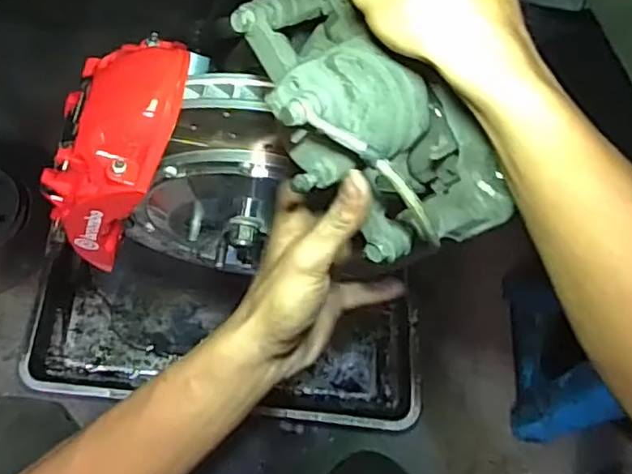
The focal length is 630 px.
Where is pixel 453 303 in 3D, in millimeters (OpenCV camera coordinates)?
(205, 101, 1050)

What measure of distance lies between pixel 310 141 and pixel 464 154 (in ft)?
0.308

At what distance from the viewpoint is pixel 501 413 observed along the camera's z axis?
40.75 inches

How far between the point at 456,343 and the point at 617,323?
28.68 inches

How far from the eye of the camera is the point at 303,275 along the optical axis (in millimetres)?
363

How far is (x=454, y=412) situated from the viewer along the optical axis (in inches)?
40.69

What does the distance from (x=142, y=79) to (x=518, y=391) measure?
81.2 centimetres

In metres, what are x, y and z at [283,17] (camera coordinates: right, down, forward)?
(-0.023, -0.151, 0.423)

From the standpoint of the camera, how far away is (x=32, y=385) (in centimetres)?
90.3

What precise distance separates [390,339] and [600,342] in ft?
2.350

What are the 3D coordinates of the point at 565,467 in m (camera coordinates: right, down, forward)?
(0.359, 0.340, 1.049)

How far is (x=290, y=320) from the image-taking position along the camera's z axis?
1.216ft

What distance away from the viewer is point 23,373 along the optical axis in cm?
89.8

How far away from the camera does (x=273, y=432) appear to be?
3.185ft

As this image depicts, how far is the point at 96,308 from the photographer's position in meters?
0.991

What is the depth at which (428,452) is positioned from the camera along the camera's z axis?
985 mm

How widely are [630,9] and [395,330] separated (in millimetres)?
544

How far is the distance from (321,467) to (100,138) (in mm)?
674
